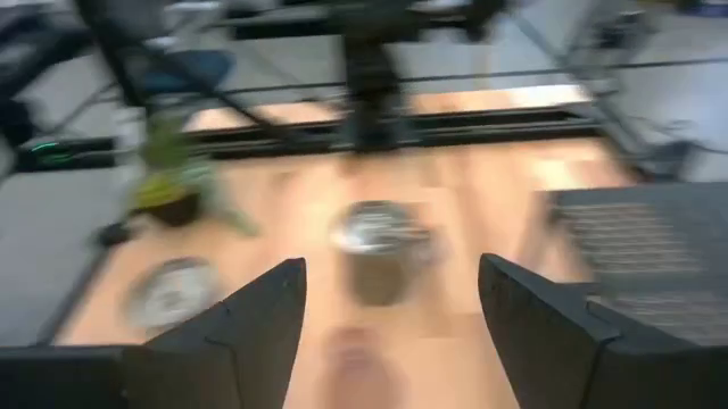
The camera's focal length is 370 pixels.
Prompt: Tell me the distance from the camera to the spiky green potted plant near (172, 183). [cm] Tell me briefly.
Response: Approximately 47.4cm.

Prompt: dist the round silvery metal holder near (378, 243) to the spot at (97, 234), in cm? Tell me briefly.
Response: It's about 41.5cm.

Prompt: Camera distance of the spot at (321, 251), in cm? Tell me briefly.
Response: Somewhere near 46.7cm.

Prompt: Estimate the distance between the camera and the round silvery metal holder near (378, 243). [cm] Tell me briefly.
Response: Close to 35.4cm.

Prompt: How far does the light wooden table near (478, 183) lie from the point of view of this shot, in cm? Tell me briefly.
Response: Around 53.9cm.

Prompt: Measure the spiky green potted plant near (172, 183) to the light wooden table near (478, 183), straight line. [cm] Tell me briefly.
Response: About 42.0cm apart.

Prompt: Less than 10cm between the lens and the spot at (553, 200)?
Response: no

